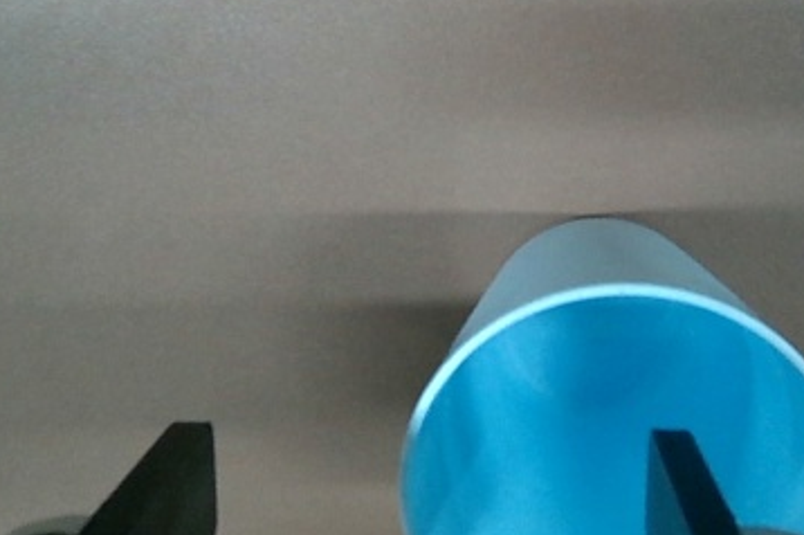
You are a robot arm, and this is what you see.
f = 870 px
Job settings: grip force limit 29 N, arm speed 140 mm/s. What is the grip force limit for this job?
29 N

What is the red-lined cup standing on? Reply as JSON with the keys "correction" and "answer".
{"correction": "The inside of the cup is blue, not red.", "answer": "a plain brownish-grey surface"}

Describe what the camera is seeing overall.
A round, open-topped container, blue on the inside with a pale rim, stands on a plain brownish-grey surface at the lower right. Soft shadows fall across the surface, and two dark gripper fingers come in from the bottom edge. The finger on the right overlaps the container's opening.

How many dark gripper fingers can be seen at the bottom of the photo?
Two

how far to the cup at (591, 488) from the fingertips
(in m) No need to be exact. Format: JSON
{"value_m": 0.06}

